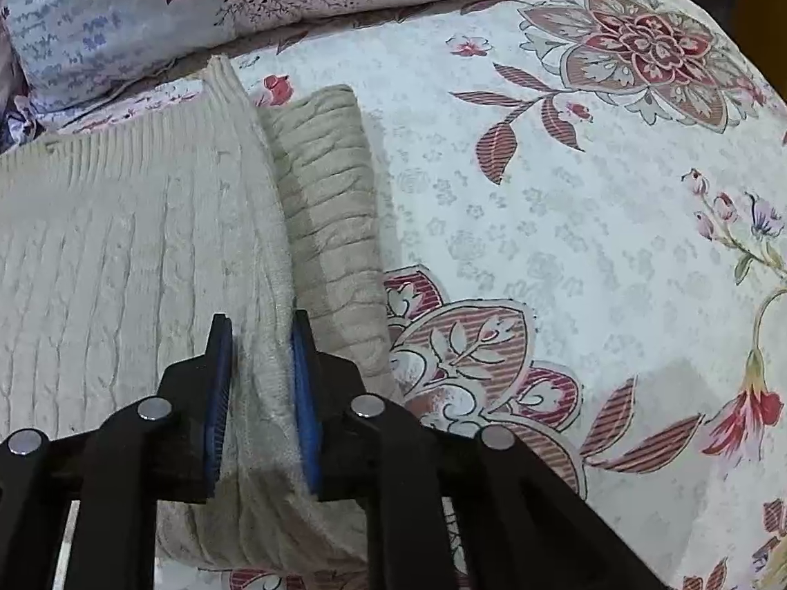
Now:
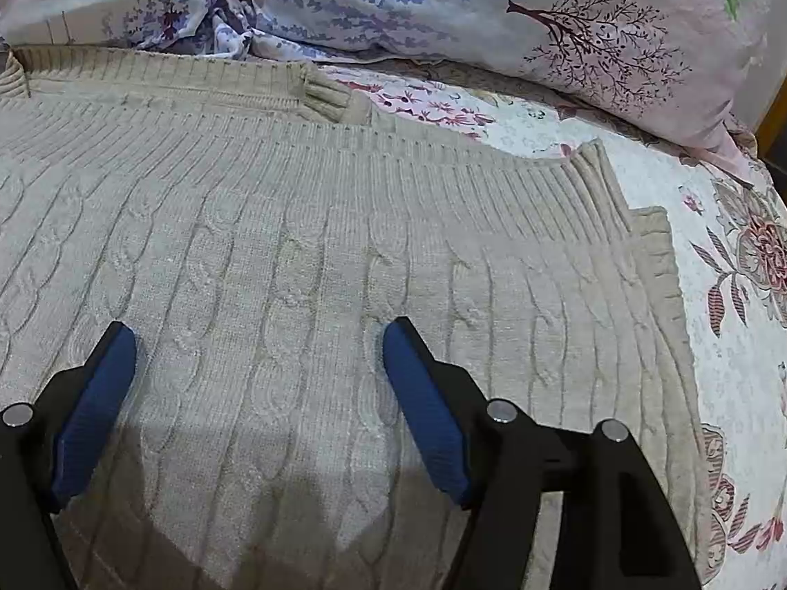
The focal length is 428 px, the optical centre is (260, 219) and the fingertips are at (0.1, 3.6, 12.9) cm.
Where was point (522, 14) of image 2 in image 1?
out of view
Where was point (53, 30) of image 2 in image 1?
out of view
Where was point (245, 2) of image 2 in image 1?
[29, 97]
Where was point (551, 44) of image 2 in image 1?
[226, 0]
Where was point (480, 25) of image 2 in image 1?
[157, 27]
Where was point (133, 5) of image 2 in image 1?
out of view
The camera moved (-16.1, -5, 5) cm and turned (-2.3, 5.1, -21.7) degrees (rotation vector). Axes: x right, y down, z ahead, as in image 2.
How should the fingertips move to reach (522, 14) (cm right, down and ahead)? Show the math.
In image 1: out of view, so can't triangulate
Estimated depth ≈ 18.7 cm
Right of the camera ≈ 14.7 cm
Down from the camera ≈ -11.5 cm
From the fingertips = (right, down, depth) - fingertips = (14.7, -11.5, 18.7) - (0.1, 3.6, 12.9) = (14.6, -15.1, 5.8) cm
Between the fingers? no
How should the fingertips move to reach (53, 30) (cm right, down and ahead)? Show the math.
In image 1: out of view, so can't triangulate
Estimated depth ≈ 20.9 cm
Right of the camera ≈ -12.0 cm
Down from the camera ≈ -11.0 cm
From the fingertips = (right, down, depth) - fingertips = (-12.0, -11.0, 20.9) - (0.1, 3.6, 12.9) = (-12.1, -14.6, 8.0) cm
Between the fingers? no
